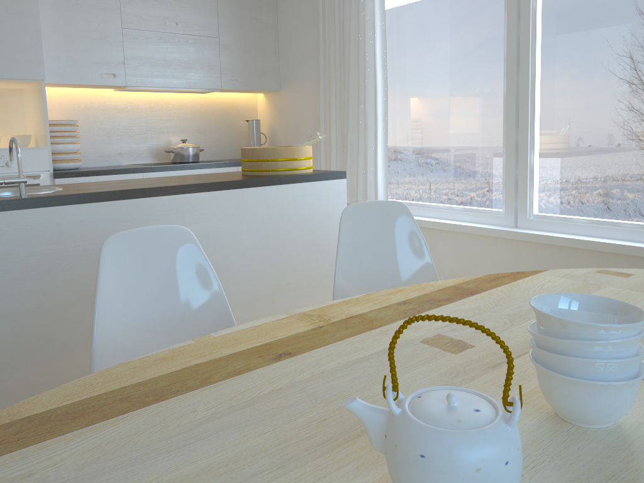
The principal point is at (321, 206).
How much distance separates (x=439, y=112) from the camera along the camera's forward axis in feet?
12.4

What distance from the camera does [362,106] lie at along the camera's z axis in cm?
409

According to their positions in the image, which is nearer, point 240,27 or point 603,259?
point 603,259

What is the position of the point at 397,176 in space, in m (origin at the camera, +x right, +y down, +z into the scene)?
(0.56, -0.22, 4.15)

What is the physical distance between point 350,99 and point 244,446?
361 cm

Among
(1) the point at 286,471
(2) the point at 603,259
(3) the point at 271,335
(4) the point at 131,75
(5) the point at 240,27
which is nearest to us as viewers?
(1) the point at 286,471

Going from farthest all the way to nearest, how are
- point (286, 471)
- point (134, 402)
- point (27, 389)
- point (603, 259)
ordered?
point (603, 259)
point (27, 389)
point (134, 402)
point (286, 471)

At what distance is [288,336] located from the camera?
3.75 feet

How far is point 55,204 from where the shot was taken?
202 cm

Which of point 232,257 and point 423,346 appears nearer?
point 423,346

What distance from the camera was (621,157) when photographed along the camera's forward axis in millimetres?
2914

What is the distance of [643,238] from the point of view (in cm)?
284

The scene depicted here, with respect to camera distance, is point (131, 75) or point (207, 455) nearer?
point (207, 455)

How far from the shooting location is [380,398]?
86 cm

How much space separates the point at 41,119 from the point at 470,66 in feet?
9.33

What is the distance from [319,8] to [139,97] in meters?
1.64

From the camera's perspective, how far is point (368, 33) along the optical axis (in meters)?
4.00

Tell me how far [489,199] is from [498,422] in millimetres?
3124

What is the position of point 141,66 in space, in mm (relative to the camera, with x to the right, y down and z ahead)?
(-1359, -1051, 4197)

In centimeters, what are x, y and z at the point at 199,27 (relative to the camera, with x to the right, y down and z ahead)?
(-98, -143, 447)

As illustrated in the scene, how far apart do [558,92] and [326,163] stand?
190 cm

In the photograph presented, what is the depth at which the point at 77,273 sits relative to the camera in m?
2.08

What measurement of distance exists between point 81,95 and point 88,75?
16.0 inches
